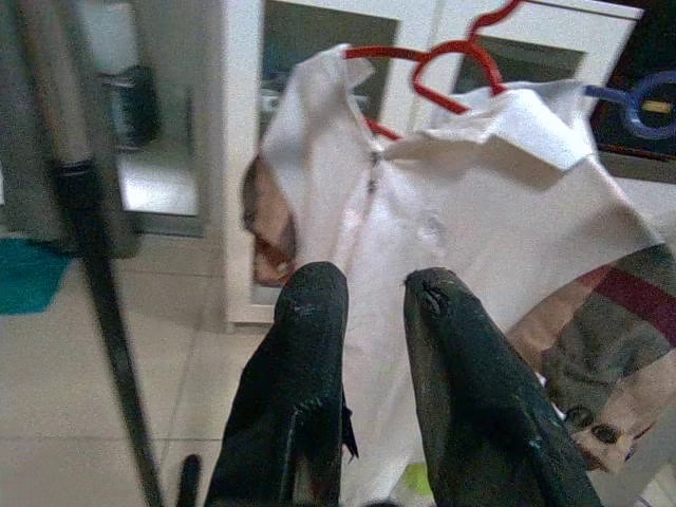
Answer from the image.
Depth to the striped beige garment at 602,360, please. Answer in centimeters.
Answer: 25.9 centimeters
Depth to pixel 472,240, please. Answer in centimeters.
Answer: 31.1 centimeters
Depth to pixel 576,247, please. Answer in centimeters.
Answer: 26.7 centimeters
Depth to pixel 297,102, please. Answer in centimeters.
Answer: 40.0 centimeters
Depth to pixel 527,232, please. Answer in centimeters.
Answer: 28.4 centimeters
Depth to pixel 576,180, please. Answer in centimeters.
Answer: 25.5 centimeters
